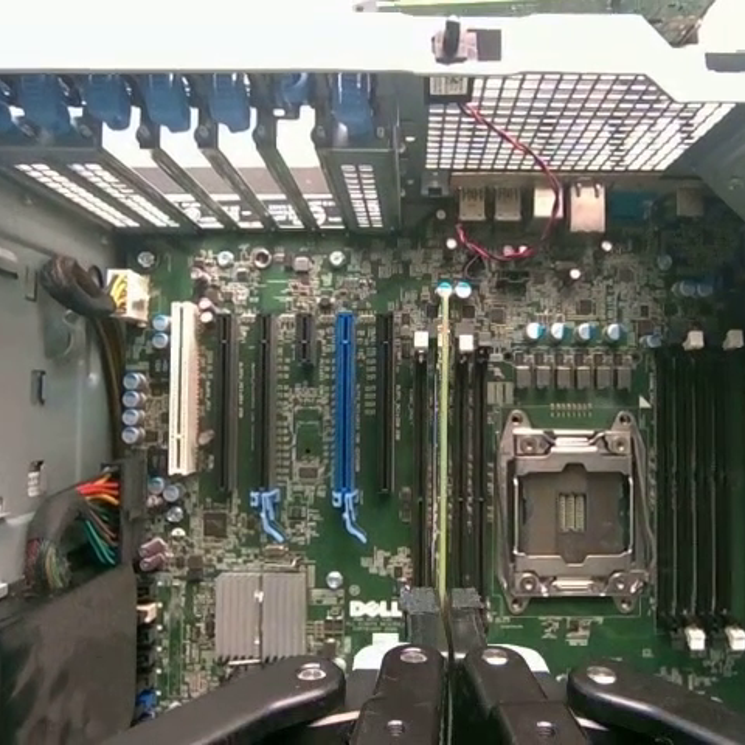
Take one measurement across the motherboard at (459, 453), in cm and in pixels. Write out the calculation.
Real size ≈ 30.7 cm
Edges: (150, 457), (742, 450)
Apparent size = √((742 − 150)² + (457 − 450)²) = 592 px
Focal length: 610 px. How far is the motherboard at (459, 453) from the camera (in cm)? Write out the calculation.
Distance from the camera = focal length × real size ÷ apparent size = 610 × 30.7 ÷ 592 = 31.6 cm
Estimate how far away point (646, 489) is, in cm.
31.5
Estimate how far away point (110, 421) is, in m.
0.318
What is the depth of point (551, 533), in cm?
31.2
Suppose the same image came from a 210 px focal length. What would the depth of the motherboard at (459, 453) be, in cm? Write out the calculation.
Distance from the camera = focal length × real size ÷ apparent size = 210 × 30.7 ÷ 592 = 10.9 cm
